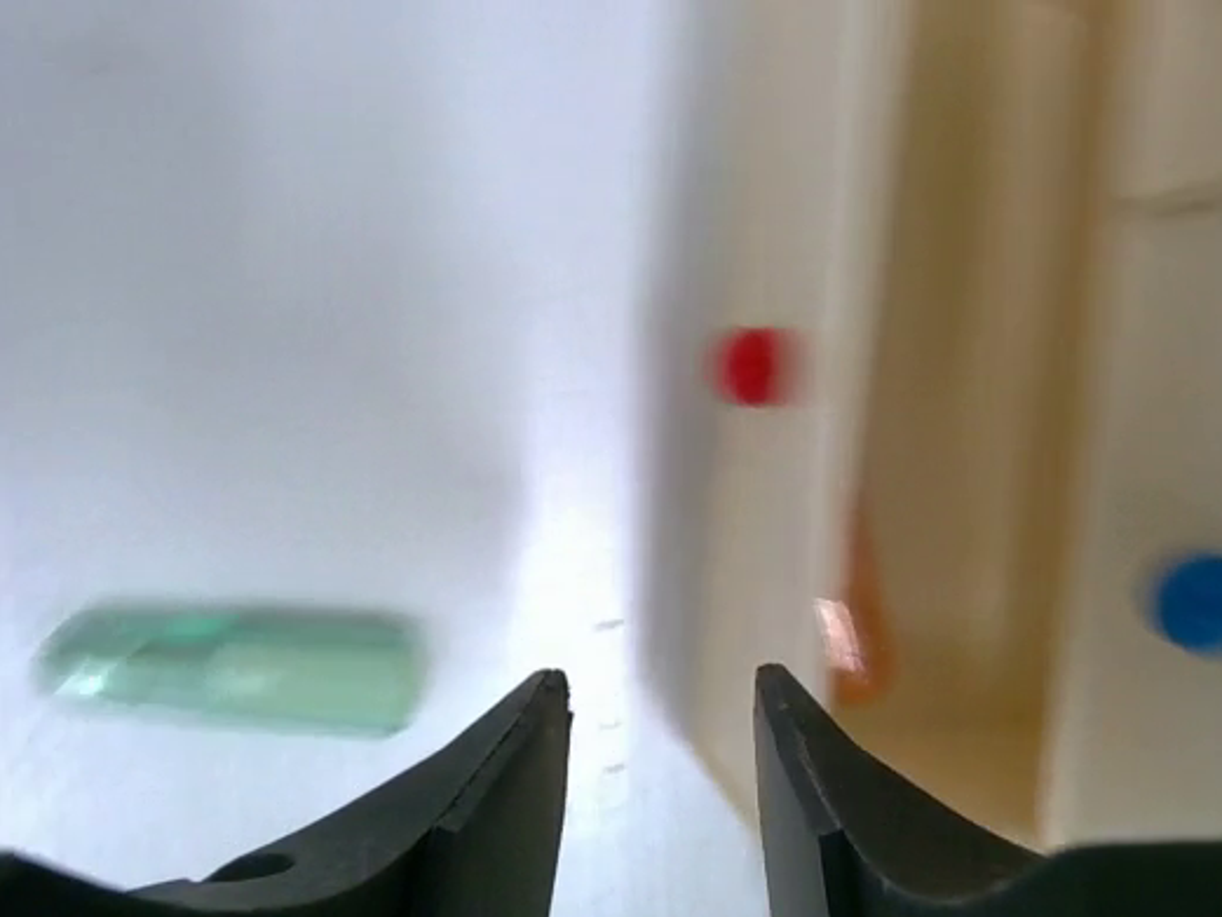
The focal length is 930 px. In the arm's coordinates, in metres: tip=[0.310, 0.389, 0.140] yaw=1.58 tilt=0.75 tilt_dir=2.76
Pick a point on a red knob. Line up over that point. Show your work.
Red knob: pixel (754, 357)
Spot straight below the gripper: (540, 568)
Error right in the picture ≈ 0.044 m
Error up in the picture ≈ 0.054 m
Picture right, in the arm's axes = (cos(yaw), sin(yaw)) = (cos(1.58), sin(1.58)) = (-0.009, 1.000)
Picture up, in the arm's axes = (-sin(yaw), cos(yaw)) = (-1.000, -0.009)
Move = error right · picture right + error up · picture up = 0.044 · (-0.009, 1.000) + 0.054 · (-1.000, -0.009) = (-0.054, 0.044) m
Target = tip + move = (0.310, 0.389) + (-0.054, 0.044) = (0.256, 0.433) m
Distance to move = √((-0.054)² + 0.044²) = 0.070 m
Lined up before the move (within 0.02 m)? 0.070 ≥ 0.02, so no
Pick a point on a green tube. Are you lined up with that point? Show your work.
Green tube: pixel (263, 667)
Spot straight below the gripper: (540, 568)
Error right in the picture ≈ -0.070 m
Error up in the picture ≈ -0.017 m
Picture right, in the arm's axes = (cos(yaw), sin(yaw)) = (cos(1.58), sin(1.58)) = (-0.009, 1.000)
Picture up, in the arm's axes = (-sin(yaw), cos(yaw)) = (-1.000, -0.009)
Move = error right · picture right + error up · picture up = -0.070 · (-0.009, 1.000) + (-0.017) · (-1.000, -0.009) = (0.018, -0.070) m
Target = tip + move = (0.310, 0.389) + (0.018, -0.070) = (0.328, 0.319) m
Distance to move = √(0.018² + (-0.070)²) = 0.072 m
Lined up (within 0.02 m)? 0.072 ≥ 0.02, so no
